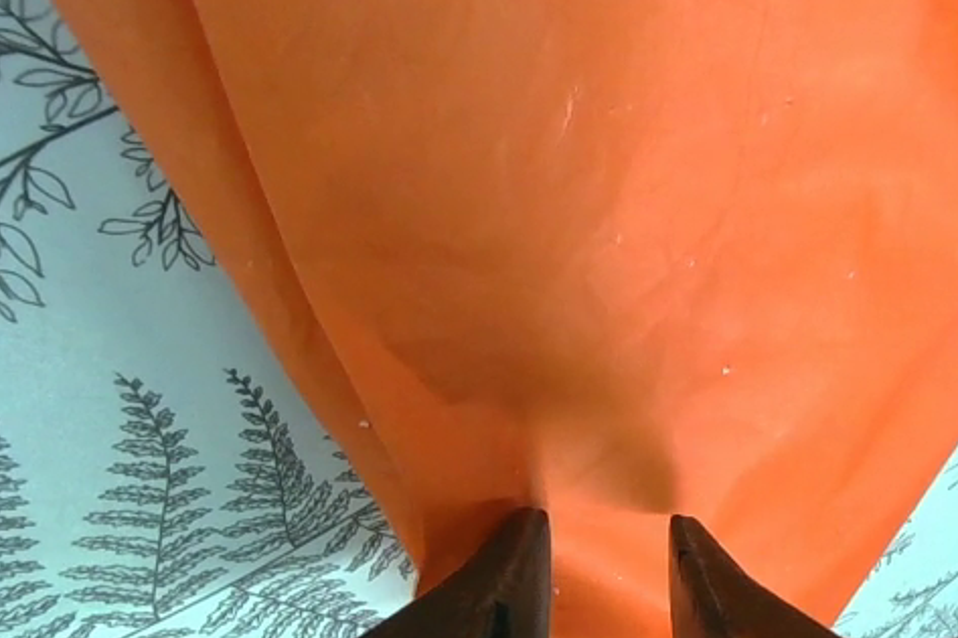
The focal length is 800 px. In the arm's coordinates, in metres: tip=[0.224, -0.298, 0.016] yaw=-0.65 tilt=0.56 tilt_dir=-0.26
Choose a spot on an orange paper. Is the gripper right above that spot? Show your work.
Orange paper: pixel (641, 231)
Where the gripper would land: (596, 513)
Offset right in the image ≈ 0.007 m
Offset up in the image ≈ 0.057 m
Image right, in the arm's axes = (cos(yaw), sin(yaw)) = (cos(-0.65), sin(-0.65)) = (0.796, -0.605)
Image up, in the arm's axes = (-sin(yaw), cos(yaw)) = (0.605, 0.796)
Move = offset right × image right + offset up × image up = 0.007 × (0.796, -0.605) + 0.057 × (0.605, 0.796) = (0.040, 0.041) m
Goal = tip + move = (0.224, -0.298) + (0.040, 0.041) = (0.264, -0.257) m
Length of the move = √(0.040² + 0.041²) = 0.057 m
Lined up (within 0.02 m)? 0.057 ≥ 0.02, so no
